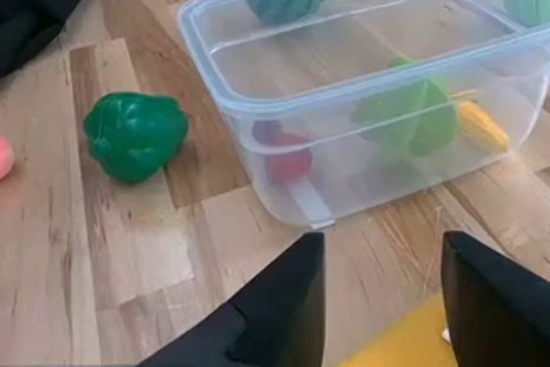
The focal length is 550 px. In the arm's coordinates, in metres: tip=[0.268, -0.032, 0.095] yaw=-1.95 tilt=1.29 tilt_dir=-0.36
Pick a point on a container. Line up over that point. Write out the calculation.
Container: at (374, 56)
Spot straight below the gripper: below the image
Gap right in the image: about 0.009 m
Gap up in the image: about 0.250 m
Image right, in the arm's axes = (cos(yaw), sin(yaw)) = (cos(-1.95), sin(-1.95)) = (-0.370, -0.929)
Image up, in the arm's axes = (-sin(yaw), cos(yaw)) = (0.929, -0.370)
Move = gap right * image right + gap up * image up = 0.009 * (-0.370, -0.929) + 0.250 * (0.929, -0.370) = (0.229, -0.101) m
New position = tip + move = (0.268, -0.032) + (0.229, -0.101) = (0.497, -0.133) m
Distance to move = sqrt(0.229^2 + (-0.101)^2) = 0.250 m
Lined up before the move (within 0.02 m)? 0.250 >= 0.02, so no
